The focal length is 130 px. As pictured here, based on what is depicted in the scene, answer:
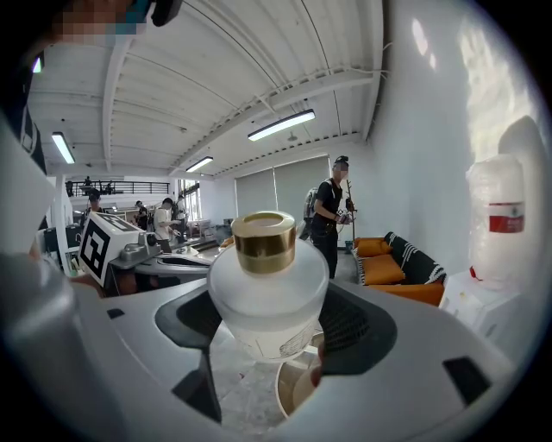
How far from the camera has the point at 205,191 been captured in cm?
539.6

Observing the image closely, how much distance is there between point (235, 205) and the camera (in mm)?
4810

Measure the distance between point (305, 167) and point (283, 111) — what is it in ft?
6.037

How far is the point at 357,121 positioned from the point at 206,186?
19.060 feet

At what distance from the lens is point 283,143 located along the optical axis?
314.8cm

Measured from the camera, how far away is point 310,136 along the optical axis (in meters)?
2.846

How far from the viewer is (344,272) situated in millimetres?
2040

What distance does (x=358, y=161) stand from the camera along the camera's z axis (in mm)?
2705

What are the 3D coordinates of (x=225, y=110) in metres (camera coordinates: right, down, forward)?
(-0.788, -1.719, 1.678)

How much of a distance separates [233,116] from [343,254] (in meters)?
3.631

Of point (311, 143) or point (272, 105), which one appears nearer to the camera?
point (272, 105)

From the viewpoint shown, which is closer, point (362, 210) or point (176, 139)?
point (176, 139)

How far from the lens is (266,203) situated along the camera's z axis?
4.227 metres

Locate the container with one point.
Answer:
(266, 289)

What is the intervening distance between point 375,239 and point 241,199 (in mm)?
4210

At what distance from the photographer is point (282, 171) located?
3.886m

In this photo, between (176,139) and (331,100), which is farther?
(176,139)

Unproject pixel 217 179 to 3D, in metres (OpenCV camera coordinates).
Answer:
(-2.342, -1.519, 5.028)
